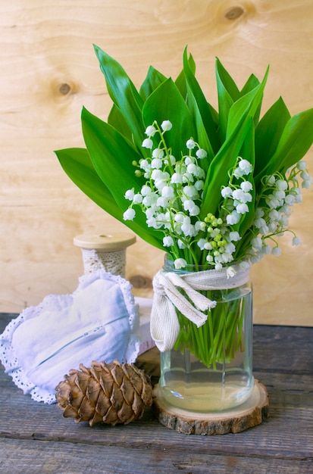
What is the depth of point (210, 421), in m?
0.57
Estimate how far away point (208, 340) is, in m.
0.59
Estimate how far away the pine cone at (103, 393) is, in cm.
57.6
